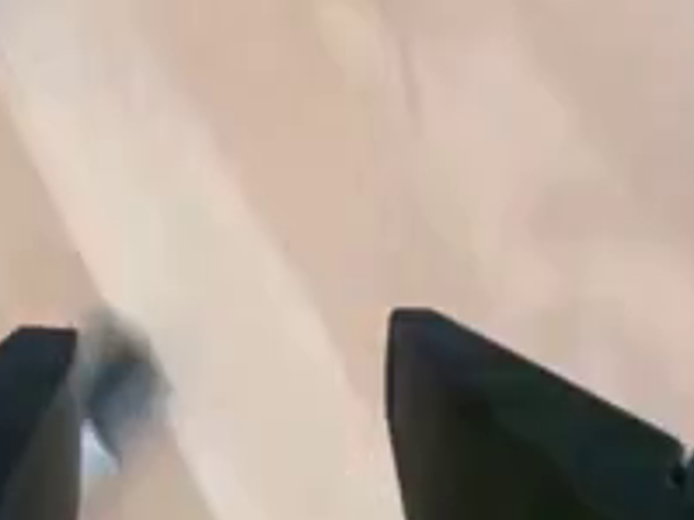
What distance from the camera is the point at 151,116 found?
0.36 metres

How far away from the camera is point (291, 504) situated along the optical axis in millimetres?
306

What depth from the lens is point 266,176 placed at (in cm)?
35.3

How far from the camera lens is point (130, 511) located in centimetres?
30.4

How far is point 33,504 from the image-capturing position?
7.4 centimetres

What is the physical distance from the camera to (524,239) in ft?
1.14

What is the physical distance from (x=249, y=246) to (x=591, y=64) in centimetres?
12.7

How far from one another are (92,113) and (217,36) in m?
0.05

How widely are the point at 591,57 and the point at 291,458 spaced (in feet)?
0.54

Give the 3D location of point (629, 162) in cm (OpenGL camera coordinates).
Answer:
(8.3, 3.0, -36.0)

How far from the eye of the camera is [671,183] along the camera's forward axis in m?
0.36

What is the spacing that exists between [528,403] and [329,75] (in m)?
0.29

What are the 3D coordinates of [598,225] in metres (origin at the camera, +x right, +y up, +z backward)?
(0.071, 0.011, -0.350)

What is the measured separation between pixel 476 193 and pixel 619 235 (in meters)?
0.04

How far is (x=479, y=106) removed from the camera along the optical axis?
14.51 inches

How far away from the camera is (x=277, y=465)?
311 mm

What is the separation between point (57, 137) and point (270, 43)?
3.09 inches

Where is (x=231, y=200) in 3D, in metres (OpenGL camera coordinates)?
(-0.036, 0.018, -0.349)
